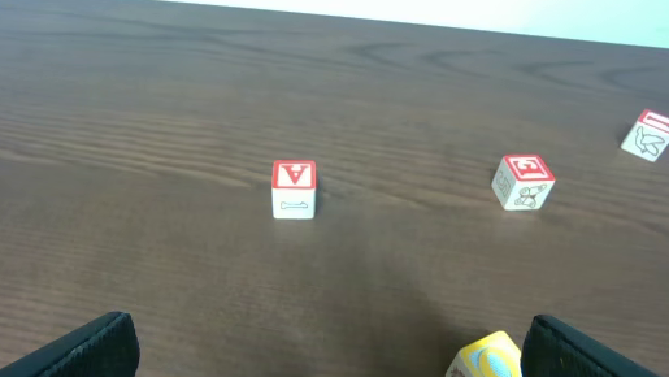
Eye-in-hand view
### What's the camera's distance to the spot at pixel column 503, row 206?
It's roughly 0.329 m from the lens.

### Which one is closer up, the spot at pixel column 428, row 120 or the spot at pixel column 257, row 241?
The closer one is the spot at pixel column 257, row 241.

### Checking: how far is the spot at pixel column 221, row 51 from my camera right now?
About 0.488 m from the camera.

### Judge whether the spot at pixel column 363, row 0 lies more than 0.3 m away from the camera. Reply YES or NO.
YES

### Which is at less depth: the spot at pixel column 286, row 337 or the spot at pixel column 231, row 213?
The spot at pixel column 286, row 337, by the look of it.

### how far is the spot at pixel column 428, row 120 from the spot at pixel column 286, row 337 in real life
Close to 0.255 m.

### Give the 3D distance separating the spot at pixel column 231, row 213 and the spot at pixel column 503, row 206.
Around 0.207 m, point to point.

